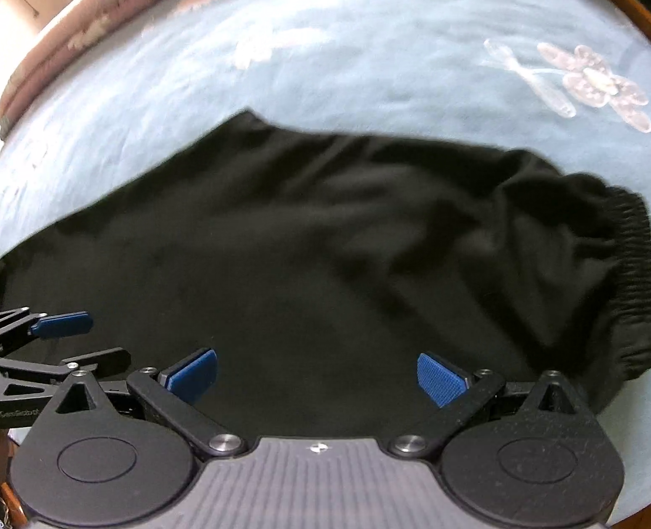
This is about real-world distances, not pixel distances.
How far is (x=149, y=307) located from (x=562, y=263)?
1.023 feet

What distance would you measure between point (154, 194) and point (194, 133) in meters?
0.08

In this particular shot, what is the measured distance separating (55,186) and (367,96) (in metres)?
0.49

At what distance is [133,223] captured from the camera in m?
0.28

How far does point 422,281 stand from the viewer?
19.4 cm

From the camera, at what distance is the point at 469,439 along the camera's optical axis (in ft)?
0.17

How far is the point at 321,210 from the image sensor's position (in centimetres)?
22.3

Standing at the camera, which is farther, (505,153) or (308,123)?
(308,123)

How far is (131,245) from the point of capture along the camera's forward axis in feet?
0.87

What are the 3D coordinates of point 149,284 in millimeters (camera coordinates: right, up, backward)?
(-156, -16, -248)

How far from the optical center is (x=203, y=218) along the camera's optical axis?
25.1 cm

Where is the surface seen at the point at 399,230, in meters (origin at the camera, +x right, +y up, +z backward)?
(0.049, 0.023, -0.203)

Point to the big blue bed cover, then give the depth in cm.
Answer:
[371, 54], 28.1 cm

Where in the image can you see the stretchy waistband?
(636, 260)

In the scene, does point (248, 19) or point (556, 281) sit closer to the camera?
point (556, 281)

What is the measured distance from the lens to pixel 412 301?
0.19m

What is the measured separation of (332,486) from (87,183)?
46.3cm

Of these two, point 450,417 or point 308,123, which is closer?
point 450,417

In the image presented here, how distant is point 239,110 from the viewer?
0.963 feet
